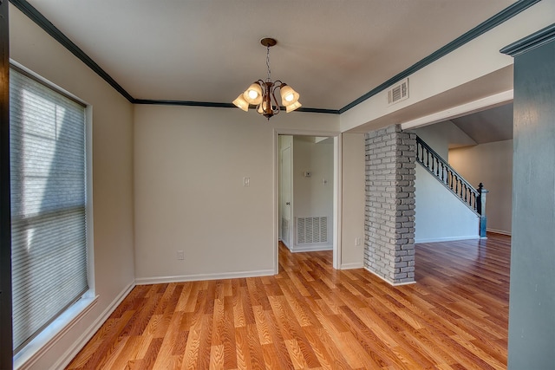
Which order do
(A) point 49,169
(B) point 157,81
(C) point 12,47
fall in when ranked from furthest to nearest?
(B) point 157,81, (A) point 49,169, (C) point 12,47

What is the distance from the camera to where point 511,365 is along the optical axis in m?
1.36

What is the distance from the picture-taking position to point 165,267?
10.6 ft

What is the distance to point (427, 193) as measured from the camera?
5340 mm

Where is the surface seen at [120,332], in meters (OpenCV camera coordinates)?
(-1.37, 1.29, 2.18)

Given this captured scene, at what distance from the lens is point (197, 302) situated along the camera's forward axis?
2701mm

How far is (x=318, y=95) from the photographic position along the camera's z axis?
298 centimetres

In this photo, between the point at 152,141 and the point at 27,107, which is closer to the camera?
the point at 27,107

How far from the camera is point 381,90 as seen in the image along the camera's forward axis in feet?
8.73

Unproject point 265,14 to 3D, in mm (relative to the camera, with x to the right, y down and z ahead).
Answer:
(-72, -1052, 1538)

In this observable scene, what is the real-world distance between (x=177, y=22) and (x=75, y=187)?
1.52 metres

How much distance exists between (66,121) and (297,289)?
2.79m

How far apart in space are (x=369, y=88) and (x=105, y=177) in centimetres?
287

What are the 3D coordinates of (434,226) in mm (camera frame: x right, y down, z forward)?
(3414, 903, 5418)

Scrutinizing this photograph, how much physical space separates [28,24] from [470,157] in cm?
871

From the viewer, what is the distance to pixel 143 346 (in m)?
2.00

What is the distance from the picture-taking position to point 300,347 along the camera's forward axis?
1985 mm

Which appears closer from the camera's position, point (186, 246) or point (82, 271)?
point (82, 271)

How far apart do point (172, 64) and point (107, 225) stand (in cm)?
164

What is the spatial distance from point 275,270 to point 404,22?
3.06 meters

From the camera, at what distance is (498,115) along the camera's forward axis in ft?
17.5

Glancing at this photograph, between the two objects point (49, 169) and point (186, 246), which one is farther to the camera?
point (186, 246)

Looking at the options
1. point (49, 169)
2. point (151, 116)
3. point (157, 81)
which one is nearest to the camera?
point (49, 169)
